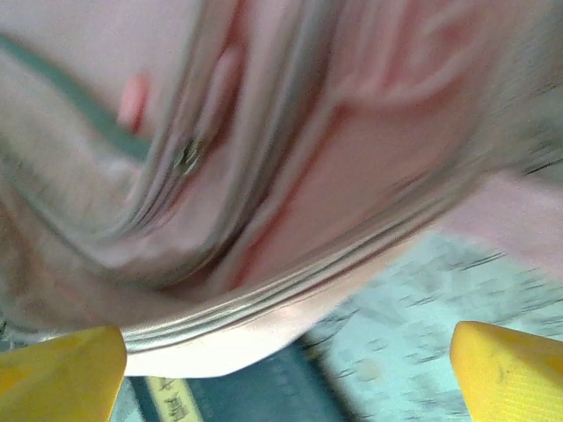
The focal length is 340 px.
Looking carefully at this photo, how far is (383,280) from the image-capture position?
140 millimetres

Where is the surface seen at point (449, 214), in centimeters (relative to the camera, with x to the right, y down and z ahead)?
(6.0, 0.1, 12.3)

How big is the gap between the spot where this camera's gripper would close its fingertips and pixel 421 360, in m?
0.069

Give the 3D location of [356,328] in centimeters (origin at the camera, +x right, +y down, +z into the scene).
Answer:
(3.1, 5.1, 14.8)

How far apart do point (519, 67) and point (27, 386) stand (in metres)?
0.151

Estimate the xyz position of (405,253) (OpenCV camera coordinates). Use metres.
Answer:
(0.047, 0.017, 0.133)

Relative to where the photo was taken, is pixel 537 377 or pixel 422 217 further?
pixel 422 217

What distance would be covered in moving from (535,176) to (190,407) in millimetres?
203

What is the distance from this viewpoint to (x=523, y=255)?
4.37 inches

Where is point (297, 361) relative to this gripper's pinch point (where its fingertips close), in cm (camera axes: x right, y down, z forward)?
(0.5, 3.5, 6.7)

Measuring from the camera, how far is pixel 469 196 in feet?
0.389

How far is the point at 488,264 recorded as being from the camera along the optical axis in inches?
4.61

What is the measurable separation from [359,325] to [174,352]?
8.3 cm

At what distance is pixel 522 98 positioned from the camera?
108 millimetres

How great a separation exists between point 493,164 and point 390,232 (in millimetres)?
40

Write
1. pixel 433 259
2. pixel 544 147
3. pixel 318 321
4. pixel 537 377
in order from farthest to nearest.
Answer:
pixel 318 321
pixel 433 259
pixel 544 147
pixel 537 377

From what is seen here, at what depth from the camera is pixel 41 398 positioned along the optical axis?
64mm

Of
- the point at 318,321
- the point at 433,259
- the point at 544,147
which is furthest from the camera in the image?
the point at 318,321

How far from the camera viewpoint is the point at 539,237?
10.8 centimetres

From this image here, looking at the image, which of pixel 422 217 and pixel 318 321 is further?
pixel 318 321

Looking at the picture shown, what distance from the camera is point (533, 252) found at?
10.9cm

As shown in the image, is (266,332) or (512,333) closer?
(512,333)

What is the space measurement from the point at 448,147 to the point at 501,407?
77mm

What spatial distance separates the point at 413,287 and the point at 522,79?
79 mm

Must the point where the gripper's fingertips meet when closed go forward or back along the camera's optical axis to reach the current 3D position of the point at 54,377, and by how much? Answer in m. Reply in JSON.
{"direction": "back", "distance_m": 0.026}

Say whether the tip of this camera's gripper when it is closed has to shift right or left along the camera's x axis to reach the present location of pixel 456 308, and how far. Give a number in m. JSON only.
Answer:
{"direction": "right", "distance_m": 0.062}

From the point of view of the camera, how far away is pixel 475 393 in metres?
0.084
